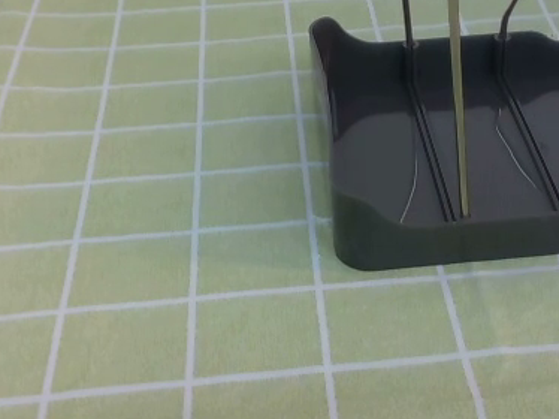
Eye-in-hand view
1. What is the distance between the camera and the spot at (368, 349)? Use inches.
13.2 inches.
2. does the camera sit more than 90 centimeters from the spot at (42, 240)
Nope.
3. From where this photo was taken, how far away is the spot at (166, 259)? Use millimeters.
383 millimeters.
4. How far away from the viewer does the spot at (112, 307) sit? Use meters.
0.363 meters.
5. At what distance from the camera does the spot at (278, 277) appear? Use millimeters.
369 millimeters.
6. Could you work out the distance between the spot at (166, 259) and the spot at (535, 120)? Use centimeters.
19.9 centimeters.
